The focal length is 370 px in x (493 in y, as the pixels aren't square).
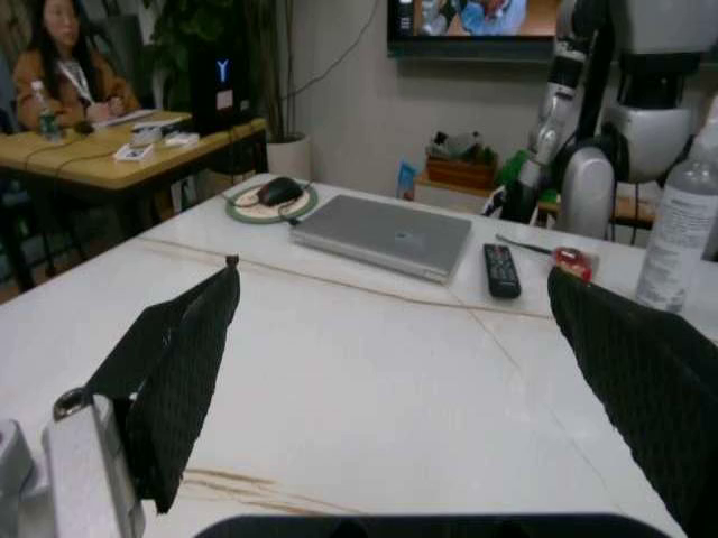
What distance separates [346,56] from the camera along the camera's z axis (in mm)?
2556

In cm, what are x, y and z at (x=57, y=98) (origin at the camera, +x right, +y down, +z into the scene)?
(-144.4, -62.9, 174.8)

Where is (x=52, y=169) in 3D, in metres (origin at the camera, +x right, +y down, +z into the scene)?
(-1.055, -0.264, 1.253)

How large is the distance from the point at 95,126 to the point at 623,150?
6.820ft

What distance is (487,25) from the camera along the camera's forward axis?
2.044m

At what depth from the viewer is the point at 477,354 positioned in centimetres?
46.6

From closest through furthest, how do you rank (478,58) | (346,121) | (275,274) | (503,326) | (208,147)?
(503,326) → (275,274) → (208,147) → (478,58) → (346,121)

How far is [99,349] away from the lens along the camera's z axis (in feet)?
1.636

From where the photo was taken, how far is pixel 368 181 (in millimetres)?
2779

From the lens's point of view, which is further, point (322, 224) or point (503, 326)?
point (322, 224)

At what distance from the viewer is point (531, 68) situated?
2.118 meters

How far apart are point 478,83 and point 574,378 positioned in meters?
2.137

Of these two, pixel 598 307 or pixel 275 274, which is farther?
pixel 275 274

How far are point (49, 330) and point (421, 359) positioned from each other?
54.1 centimetres

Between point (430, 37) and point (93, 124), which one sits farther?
point (430, 37)

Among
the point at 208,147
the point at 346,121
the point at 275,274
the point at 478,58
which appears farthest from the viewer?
the point at 346,121

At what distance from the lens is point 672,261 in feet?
1.544

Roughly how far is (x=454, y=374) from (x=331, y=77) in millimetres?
2508

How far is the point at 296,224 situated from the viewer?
758mm

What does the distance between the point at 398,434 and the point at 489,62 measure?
2253 millimetres

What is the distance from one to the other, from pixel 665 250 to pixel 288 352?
507 mm

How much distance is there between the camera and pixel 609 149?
2.477 ft

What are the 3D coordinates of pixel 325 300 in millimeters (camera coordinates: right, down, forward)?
(-46, 35, 564)
